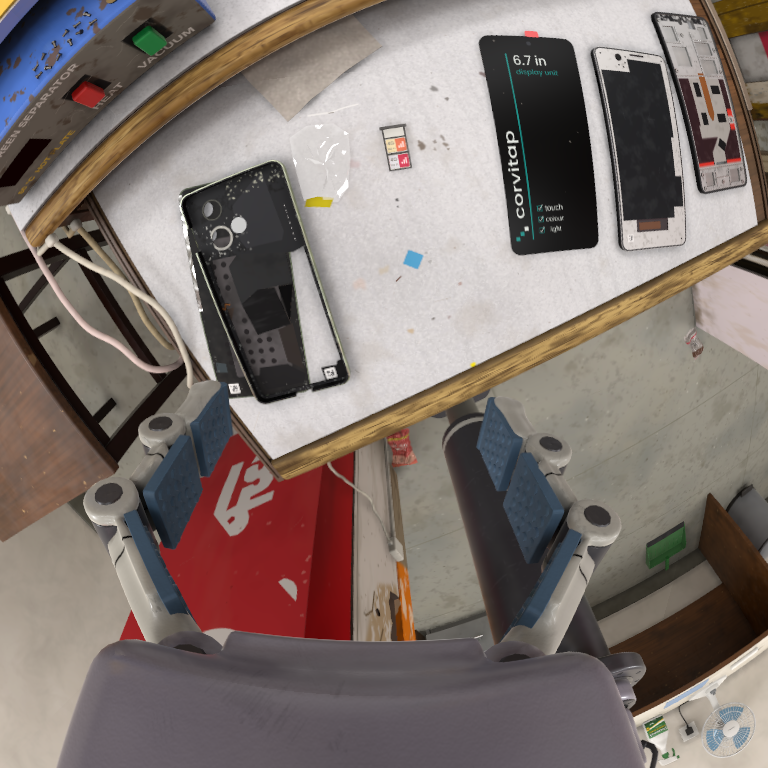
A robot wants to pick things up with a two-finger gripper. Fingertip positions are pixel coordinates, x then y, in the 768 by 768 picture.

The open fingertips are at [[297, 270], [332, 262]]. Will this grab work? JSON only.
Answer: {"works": true}

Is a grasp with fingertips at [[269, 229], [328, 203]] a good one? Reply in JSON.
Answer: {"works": true}

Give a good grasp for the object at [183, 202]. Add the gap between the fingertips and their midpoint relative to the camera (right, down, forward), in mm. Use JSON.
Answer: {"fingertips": [[298, 279], [335, 268]], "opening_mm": 27, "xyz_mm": [-46, -74, 259]}

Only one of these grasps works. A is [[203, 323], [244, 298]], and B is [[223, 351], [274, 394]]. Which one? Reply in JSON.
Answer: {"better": "A", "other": "slips"}

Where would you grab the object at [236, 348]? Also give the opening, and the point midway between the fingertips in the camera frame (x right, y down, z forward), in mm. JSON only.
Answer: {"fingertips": [[217, 343], [248, 324]], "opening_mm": 29, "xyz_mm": [-111, -36, 275]}

